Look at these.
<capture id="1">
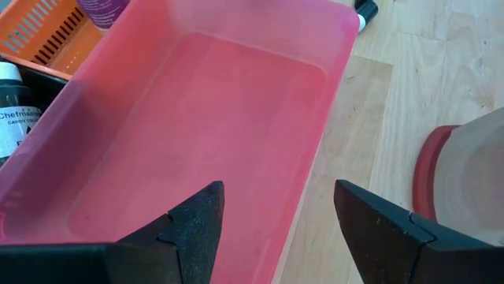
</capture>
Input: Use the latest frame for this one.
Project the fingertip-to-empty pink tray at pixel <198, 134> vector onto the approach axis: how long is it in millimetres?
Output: 131 mm
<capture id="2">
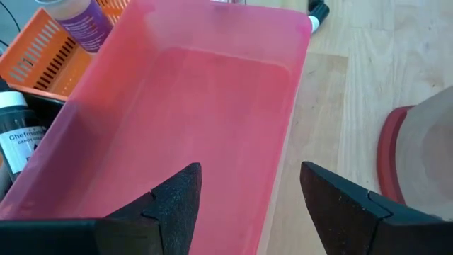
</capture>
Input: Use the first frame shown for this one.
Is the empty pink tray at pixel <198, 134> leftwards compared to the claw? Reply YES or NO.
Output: YES
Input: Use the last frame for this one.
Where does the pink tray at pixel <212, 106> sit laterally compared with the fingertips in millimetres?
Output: 28 mm left
